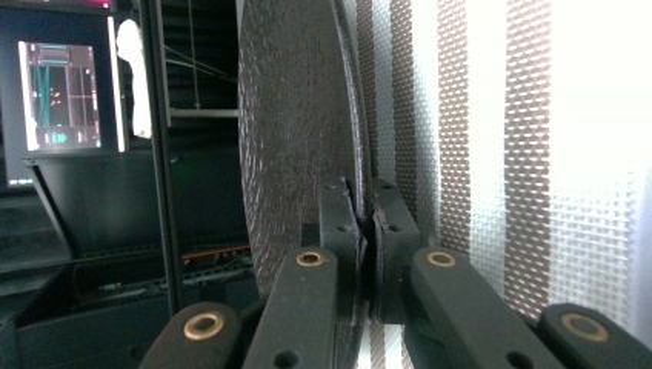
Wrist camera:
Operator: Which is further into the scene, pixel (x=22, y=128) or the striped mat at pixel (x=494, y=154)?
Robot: pixel (x=22, y=128)
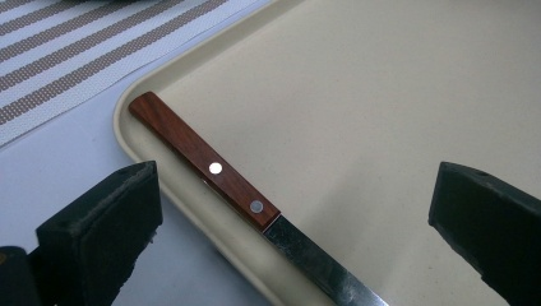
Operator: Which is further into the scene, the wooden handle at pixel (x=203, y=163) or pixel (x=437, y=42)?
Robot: pixel (x=437, y=42)
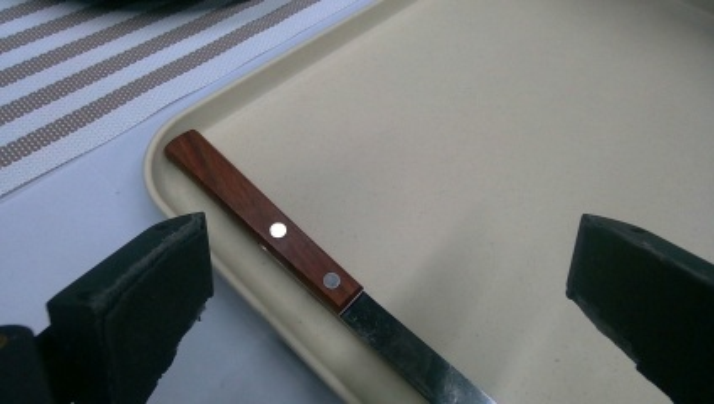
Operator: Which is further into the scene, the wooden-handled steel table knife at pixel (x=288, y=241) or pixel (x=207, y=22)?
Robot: pixel (x=207, y=22)
